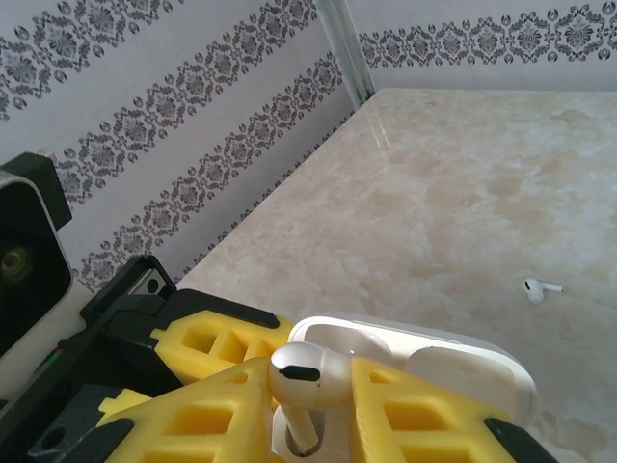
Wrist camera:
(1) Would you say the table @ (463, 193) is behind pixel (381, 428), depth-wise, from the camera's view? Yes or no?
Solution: Yes
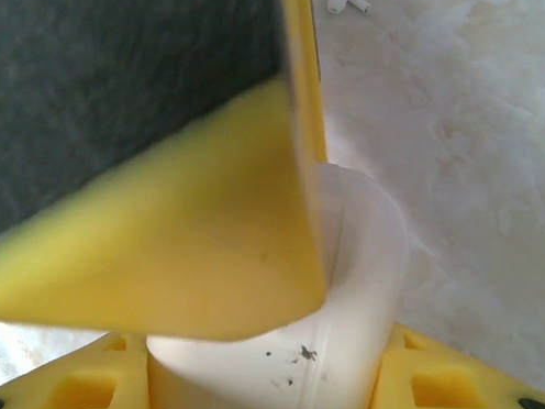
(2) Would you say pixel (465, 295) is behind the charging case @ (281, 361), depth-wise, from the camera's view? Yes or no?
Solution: Yes
